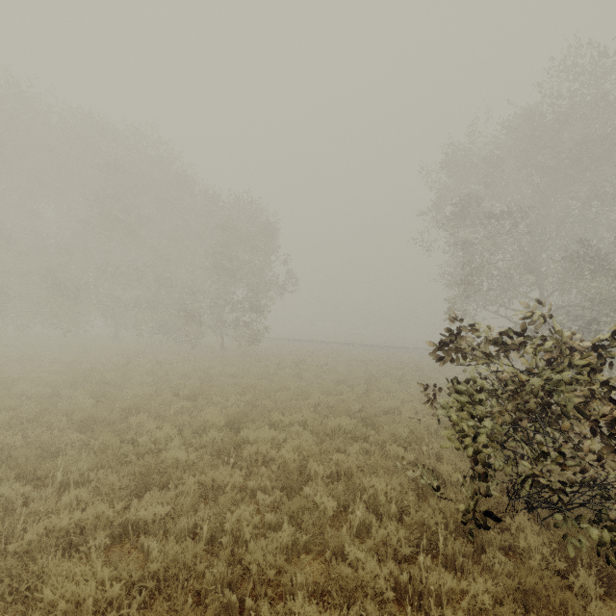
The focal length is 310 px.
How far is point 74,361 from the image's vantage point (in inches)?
577

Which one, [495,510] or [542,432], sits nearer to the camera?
[542,432]

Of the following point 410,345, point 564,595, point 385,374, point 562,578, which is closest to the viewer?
point 564,595

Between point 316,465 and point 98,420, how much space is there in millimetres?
5834

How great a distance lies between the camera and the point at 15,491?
460cm

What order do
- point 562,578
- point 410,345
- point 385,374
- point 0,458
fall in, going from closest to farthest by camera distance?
1. point 562,578
2. point 0,458
3. point 385,374
4. point 410,345

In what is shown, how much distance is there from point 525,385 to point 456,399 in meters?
0.93

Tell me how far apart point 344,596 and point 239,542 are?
166 centimetres

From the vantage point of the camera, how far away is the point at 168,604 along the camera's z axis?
3264mm

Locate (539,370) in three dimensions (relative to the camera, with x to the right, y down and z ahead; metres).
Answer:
(3.29, 0.88, 4.38)

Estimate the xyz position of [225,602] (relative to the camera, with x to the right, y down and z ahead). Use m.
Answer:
(-0.93, 3.32, 3.47)

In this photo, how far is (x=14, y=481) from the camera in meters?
4.95

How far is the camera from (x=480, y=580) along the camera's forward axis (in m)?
3.51

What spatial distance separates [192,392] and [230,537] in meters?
7.29

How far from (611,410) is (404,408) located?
24.4 feet

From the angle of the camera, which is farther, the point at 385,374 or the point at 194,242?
the point at 194,242

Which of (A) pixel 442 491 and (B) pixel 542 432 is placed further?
(A) pixel 442 491

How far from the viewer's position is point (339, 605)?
3521 millimetres

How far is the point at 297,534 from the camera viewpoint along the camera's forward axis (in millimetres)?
4395

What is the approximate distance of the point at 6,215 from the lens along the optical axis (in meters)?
24.2

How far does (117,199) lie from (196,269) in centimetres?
760

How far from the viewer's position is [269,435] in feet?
23.7

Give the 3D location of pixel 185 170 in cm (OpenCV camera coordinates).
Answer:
(-916, -1024, 2298)
